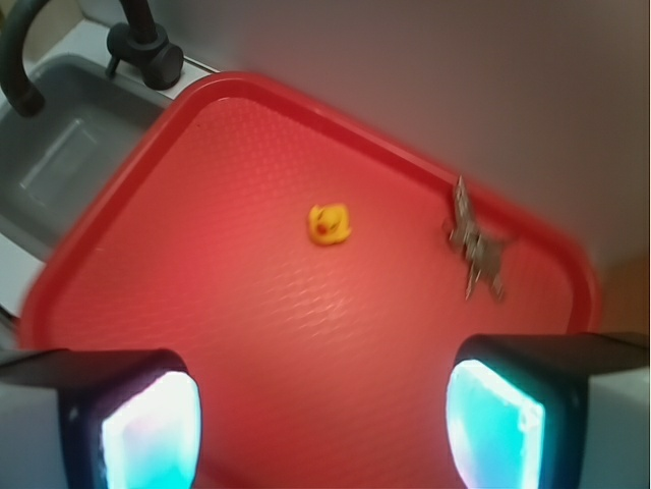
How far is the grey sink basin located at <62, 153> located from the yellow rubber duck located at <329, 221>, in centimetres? approximately 24.3 centimetres
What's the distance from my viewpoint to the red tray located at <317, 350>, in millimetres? approximately 248 millimetres
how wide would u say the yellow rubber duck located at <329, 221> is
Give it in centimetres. approximately 3.1 centimetres
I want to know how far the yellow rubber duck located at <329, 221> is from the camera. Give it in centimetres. approximately 26.0 centimetres
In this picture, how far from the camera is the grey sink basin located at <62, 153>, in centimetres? approximately 28.2 centimetres
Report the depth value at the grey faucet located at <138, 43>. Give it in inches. approximately 10.6 inches
